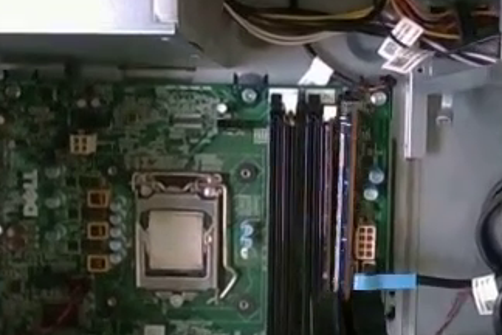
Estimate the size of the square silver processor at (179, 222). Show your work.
Physical span ~ 6.6 cm
Endpoints: (179, 172), (179, 290)
Span in the image = 290 - 172 = 118 px
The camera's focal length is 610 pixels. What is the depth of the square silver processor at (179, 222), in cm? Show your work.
Depth = focal length * physical span / span in the image = 610 * 6.6 / 118 = 34.1 cm
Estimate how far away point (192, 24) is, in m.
0.233
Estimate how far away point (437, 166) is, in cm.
36.2
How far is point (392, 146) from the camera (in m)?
0.354
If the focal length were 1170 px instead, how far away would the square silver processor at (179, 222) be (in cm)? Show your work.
Depth = focal length * physical span / span in the image = 1170 * 6.6 / 118 = 65.4 cm
